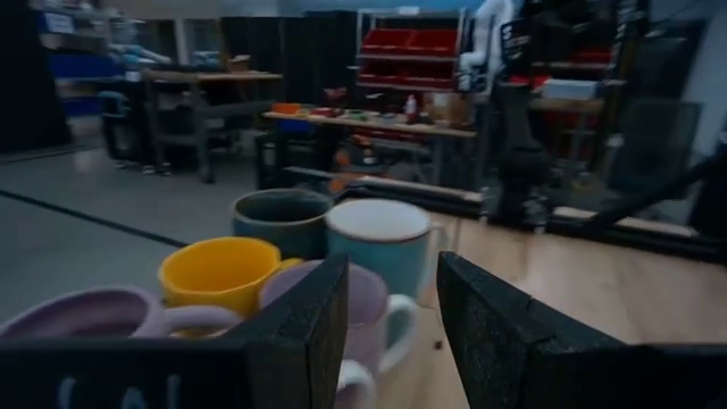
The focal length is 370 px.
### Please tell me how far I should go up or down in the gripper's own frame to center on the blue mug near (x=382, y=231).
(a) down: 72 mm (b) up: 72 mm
a

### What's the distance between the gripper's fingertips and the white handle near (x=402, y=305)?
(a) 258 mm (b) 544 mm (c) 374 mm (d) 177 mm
d

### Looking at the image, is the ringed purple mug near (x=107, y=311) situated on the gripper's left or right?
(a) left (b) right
a

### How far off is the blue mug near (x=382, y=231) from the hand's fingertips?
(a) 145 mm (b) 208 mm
b

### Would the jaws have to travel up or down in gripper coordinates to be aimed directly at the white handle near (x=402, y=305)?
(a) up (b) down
b

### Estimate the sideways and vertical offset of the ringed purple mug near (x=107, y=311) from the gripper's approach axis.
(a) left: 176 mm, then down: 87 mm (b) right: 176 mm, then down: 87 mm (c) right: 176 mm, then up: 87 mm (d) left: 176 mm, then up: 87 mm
a

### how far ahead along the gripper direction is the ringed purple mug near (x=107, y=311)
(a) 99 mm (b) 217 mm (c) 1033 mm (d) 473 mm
a

